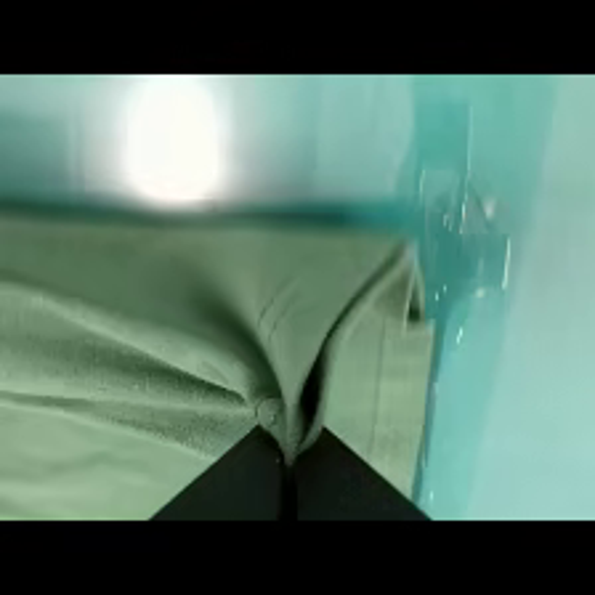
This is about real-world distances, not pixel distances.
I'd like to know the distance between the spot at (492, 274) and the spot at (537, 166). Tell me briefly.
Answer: roughly 4.6cm
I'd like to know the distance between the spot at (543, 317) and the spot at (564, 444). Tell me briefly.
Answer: roughly 6.5cm
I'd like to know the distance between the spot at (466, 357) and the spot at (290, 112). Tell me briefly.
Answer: roughly 13.0cm
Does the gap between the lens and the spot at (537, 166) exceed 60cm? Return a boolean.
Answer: false
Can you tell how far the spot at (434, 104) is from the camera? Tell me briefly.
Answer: Around 23.7cm.
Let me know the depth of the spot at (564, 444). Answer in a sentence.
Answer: The camera is 28.1cm from the spot at (564, 444).
